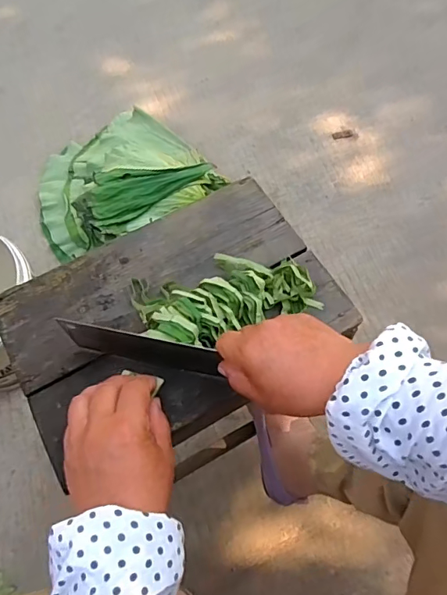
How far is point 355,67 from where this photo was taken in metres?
1.472

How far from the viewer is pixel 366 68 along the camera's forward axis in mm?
1472

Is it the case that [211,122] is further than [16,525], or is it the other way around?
[211,122]

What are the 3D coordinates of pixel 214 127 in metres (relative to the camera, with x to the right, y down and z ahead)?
(-0.026, -0.492, 1.330)

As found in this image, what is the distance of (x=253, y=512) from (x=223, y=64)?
1309mm

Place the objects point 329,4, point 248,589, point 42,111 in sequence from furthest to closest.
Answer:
point 329,4
point 42,111
point 248,589

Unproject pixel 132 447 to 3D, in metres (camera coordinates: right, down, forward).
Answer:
(-0.070, 0.115, 0.354)

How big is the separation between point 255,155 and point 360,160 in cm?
28.8

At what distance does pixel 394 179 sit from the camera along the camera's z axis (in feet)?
4.004

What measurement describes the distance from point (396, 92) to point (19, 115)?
111.3cm

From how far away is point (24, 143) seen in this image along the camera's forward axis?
128.3 cm

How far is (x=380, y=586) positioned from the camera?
2.481 feet

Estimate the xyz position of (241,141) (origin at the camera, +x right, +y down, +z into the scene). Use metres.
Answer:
(0.050, -0.441, 1.301)

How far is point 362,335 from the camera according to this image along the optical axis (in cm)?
103.8

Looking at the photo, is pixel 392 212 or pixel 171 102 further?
pixel 171 102

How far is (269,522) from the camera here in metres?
0.873

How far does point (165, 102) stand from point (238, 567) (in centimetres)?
120.2

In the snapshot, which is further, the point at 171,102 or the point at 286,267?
the point at 171,102

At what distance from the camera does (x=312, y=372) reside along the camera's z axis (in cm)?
35.7

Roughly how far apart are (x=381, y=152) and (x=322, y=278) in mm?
880

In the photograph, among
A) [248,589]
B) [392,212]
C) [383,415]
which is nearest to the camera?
[383,415]

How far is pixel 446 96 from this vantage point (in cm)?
136.8

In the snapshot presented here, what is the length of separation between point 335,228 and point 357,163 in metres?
0.230
